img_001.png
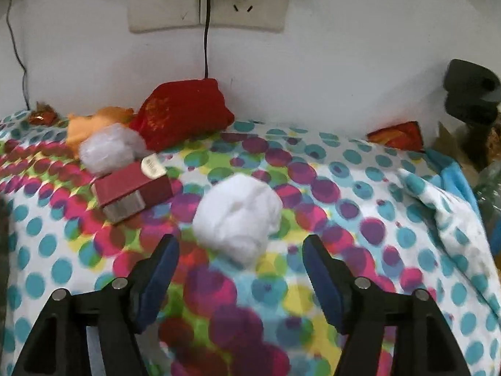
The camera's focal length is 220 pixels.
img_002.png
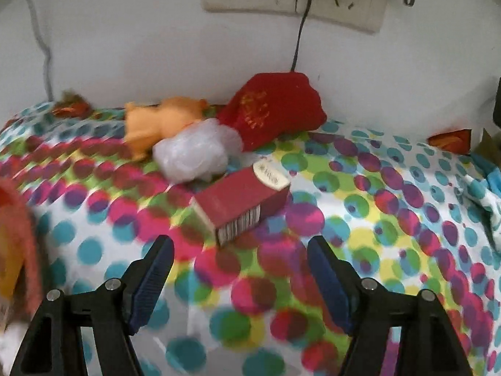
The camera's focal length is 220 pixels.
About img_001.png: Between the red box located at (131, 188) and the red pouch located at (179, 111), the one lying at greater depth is the red pouch.
